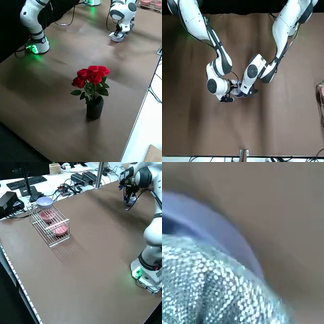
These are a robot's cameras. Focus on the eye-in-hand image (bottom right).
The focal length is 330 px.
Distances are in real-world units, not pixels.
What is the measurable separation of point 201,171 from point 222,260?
8.7 centimetres

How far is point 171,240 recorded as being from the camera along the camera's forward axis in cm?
13.3

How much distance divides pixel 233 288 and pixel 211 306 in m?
0.012

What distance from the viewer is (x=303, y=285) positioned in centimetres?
21.6

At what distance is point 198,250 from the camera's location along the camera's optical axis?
13.0 cm

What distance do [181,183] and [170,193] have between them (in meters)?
0.010

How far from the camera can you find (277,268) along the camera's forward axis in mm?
215

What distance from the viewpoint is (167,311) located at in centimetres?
13.8

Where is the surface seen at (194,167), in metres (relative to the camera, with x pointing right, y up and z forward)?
(-0.030, 0.047, 0.198)

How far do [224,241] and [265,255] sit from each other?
0.175 feet

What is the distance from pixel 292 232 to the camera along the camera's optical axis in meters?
0.201

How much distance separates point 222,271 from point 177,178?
0.316ft

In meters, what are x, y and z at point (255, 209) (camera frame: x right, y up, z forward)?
(0.007, 0.021, 0.200)

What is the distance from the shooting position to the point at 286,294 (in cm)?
22.2

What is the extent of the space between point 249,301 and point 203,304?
0.019m

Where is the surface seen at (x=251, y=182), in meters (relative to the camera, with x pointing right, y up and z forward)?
(0.005, 0.036, 0.193)

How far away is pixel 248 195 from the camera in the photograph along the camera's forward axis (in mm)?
197

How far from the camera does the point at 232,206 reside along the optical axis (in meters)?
0.203
